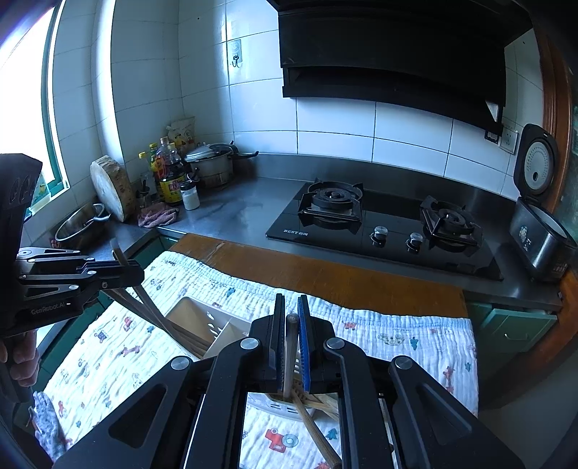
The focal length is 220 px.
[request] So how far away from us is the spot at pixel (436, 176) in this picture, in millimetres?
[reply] Roughly 734 millimetres from the viewpoint.
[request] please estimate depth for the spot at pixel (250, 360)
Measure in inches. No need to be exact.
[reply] I'd estimate 3 inches.
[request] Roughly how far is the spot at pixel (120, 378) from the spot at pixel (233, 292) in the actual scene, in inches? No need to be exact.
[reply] I get 12 inches.
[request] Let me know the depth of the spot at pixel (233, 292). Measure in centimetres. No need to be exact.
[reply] Estimated at 45 centimetres.
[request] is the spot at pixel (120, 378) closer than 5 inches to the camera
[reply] no
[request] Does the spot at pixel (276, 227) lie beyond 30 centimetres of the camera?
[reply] yes
